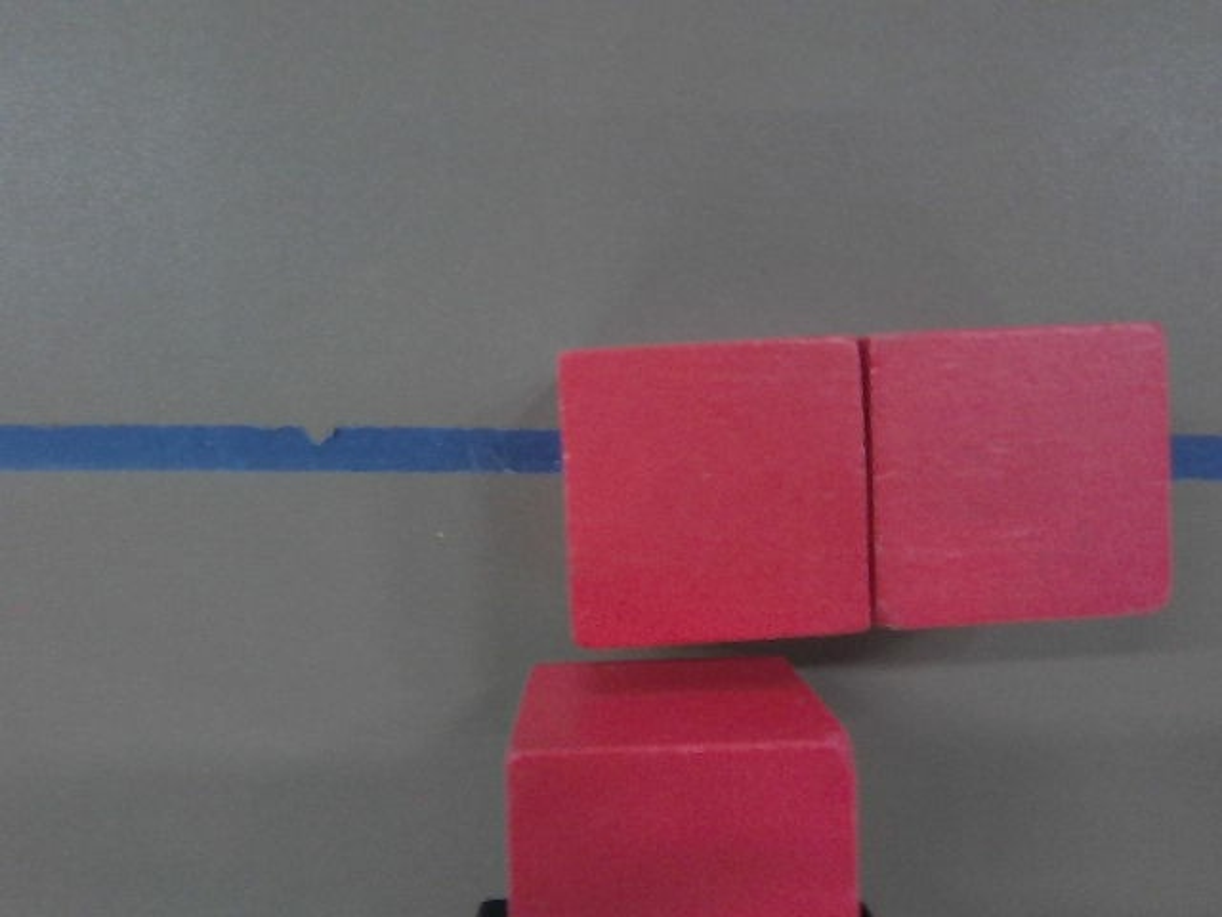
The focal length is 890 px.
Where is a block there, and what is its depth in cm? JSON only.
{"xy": [680, 788], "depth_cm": 12.8}
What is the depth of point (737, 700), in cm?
14.9
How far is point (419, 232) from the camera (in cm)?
19.4
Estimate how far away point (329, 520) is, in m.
0.195
